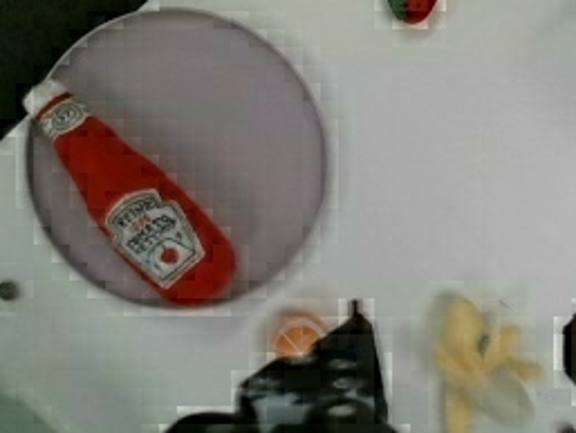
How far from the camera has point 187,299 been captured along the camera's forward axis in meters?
0.557

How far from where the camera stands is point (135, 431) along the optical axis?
59.4 cm

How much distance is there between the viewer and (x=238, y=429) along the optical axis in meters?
0.105

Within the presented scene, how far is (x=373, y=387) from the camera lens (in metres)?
0.122

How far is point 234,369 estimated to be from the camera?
0.591 m

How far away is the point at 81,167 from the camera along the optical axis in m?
0.546

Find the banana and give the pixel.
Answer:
(476, 366)

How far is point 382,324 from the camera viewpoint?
0.596 m

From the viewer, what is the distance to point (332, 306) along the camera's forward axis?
596mm
